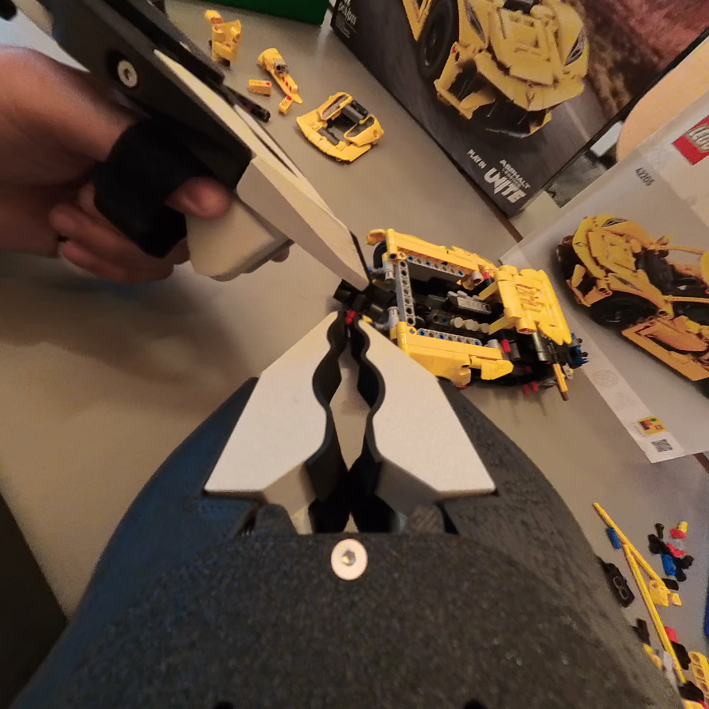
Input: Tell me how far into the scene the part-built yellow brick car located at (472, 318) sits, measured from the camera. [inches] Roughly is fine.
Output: 9 inches.
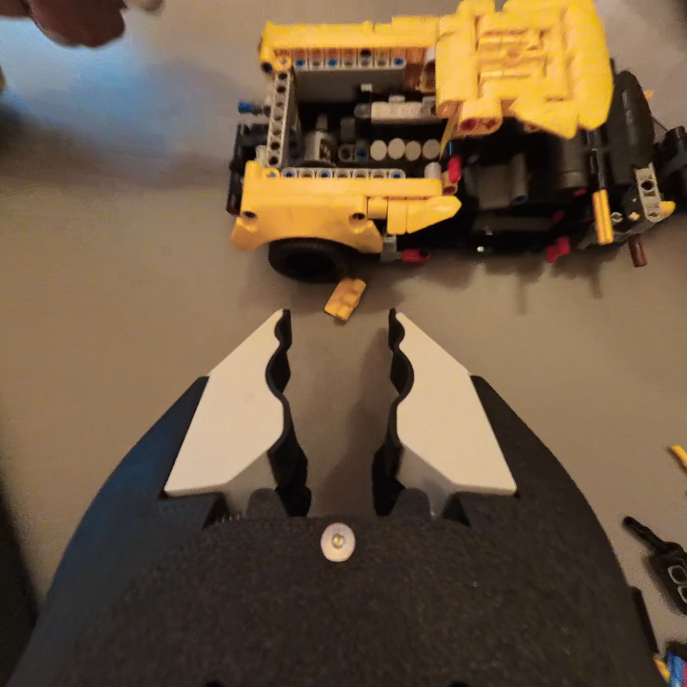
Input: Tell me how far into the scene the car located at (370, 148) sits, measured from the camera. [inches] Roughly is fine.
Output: 5 inches.
